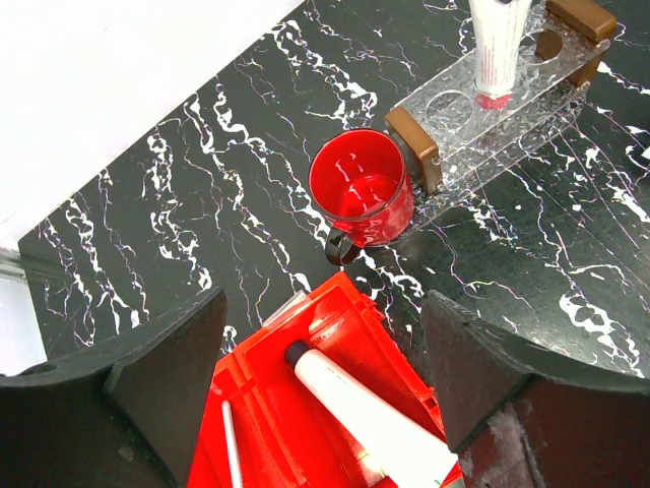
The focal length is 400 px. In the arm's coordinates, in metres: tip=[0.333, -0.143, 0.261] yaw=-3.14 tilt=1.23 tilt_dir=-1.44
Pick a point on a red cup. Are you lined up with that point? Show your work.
Red cup: pixel (360, 178)
Spot straight below the gripper: (409, 352)
Error right in the image ≈ -0.037 m
Error up in the image ≈ 0.175 m
Image right, in the arm's axes = (cos(yaw), sin(yaw)) = (cos(-3.14), sin(-3.14)) = (-1.000, -0.002)
Image up, in the arm's axes = (-sin(yaw), cos(yaw)) = (0.002, -1.000)
Move = error right × image right + error up × image up = -0.037 × (-1.000, -0.002) + 0.175 × (0.002, -1.000) = (0.037, -0.175) m
New position = tip + move = (0.333, -0.143) + (0.037, -0.175) = (0.370, -0.318) m
Length of the move = √(0.037² + (-0.175)²) = 0.179 m
Lined up (within 0.02 m)? 0.179 ≥ 0.02, so no
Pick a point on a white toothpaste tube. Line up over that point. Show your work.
White toothpaste tube: pixel (500, 19)
Spot straight below the gripper: (409, 352)
Error right in the image ≈ 0.097 m
Error up in the image ≈ 0.216 m
Image right, in the arm's axes = (cos(yaw), sin(yaw)) = (cos(-3.14), sin(-3.14)) = (-1.000, -0.002)
Image up, in the arm's axes = (-sin(yaw), cos(yaw)) = (0.002, -1.000)
Move = error right × image right + error up × image up = 0.097 × (-1.000, -0.002) + 0.216 × (0.002, -1.000) = (-0.097, -0.216) m
New position = tip + move = (0.333, -0.143) + (-0.097, -0.216) = (0.236, -0.359) m
Length of the move = √((-0.097)² + (-0.216)²) = 0.237 m
Lined up already (within 0.02 m)? 0.237 ≥ 0.02, so no
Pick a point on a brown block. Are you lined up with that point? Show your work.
Brown block: pixel (418, 141)
Spot straight below the gripper: (409, 352)
Error right in the image ≈ 0.030 m
Error up in the image ≈ 0.167 m
Image right, in the arm's axes = (cos(yaw), sin(yaw)) = (cos(-3.14), sin(-3.14)) = (-1.000, -0.002)
Image up, in the arm's axes = (-sin(yaw), cos(yaw)) = (0.002, -1.000)
Move = error right × image right + error up × image up = 0.030 × (-1.000, -0.002) + 0.167 × (0.002, -1.000) = (-0.030, -0.167) m
New position = tip + move = (0.333, -0.143) + (-0.030, -0.167) = (0.303, -0.310) m
Length of the move = √((-0.030)² + (-0.167)²) = 0.170 m
Lined up (within 0.02 m)? 0.170 ≥ 0.02, so no
